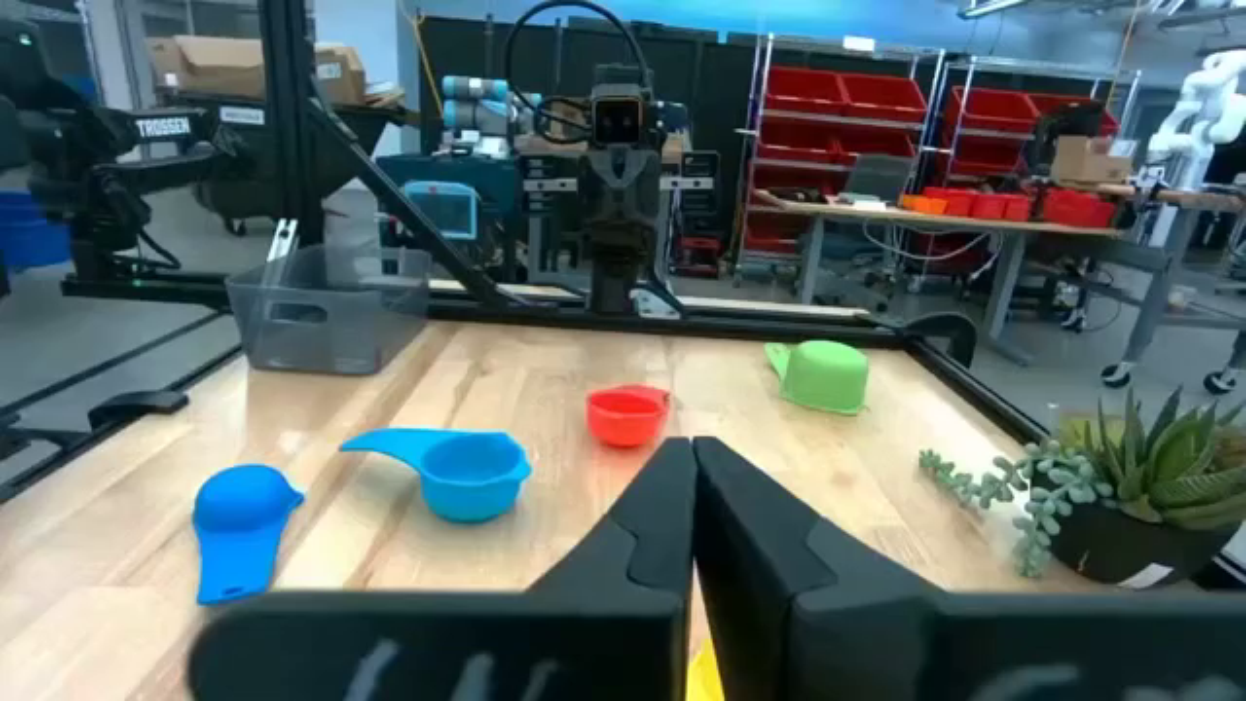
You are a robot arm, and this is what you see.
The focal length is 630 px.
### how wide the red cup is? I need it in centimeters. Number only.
5.9

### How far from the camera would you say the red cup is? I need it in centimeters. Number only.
50.1

